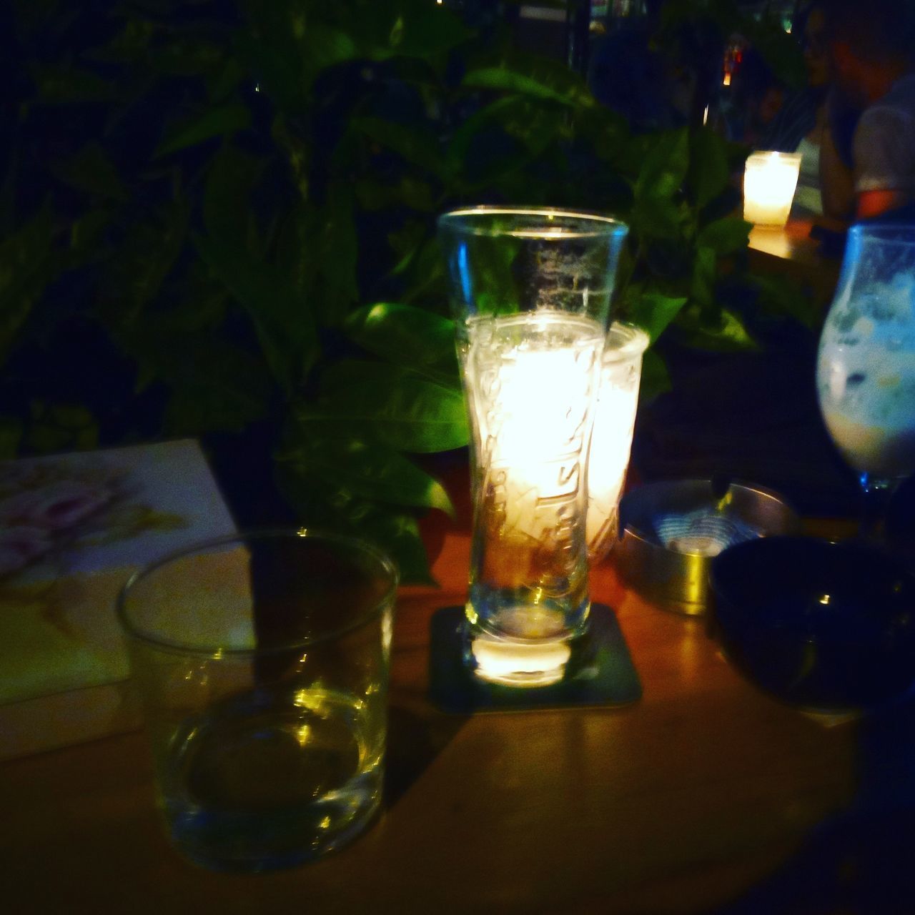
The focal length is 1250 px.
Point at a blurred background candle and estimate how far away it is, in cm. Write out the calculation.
Location: (770, 186)
Opposite edges: (761, 225), (778, 153)
Span in pixels = sqrt((778 - 761)**2 + (225 - 153)**2) = 74 px
Actual span ~ 9.0 cm
Distance from the camera = focal length * actual span / span in pixels = 1250 * 9.0 / 74 = 152.0 cm
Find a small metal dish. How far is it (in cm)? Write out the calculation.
Location: (689, 535)
Opposite edges: (617, 567), (778, 496)
Span in pixels = sqrt((778 - 617)**2 + (567 - 496)**2) = 176 px
Actual span ~ 8.1 cm
Distance from the camera = focal length * actual span / span in pixels = 1250 * 8.1 / 176 = 57.5 cm
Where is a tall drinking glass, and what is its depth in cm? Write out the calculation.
Location: (530, 423)
Opposite edges: (526, 683), (533, 211)
Span in pixels = sqrt((533 - 526)**2 + (683 - 211)**2) = 472 px
Actual span ~ 18.0 cm
Distance from the camera = focal length * actual span / span in pixels = 1250 * 18.0 / 472 = 47.7 cm
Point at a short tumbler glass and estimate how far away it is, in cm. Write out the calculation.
Location: (264, 692)
Opposite edges: (261, 870), (266, 532)
Span in pixels = sqrt((266 - 261)**2 + (870 - 532)**2) = 338 px
Actual span ~ 11.5 cm
Distance from the camera = focal length * actual span / span in pixels = 1250 * 11.5 / 338 = 42.5 cm
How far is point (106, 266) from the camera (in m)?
0.54
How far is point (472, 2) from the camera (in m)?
0.64
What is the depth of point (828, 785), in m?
0.44
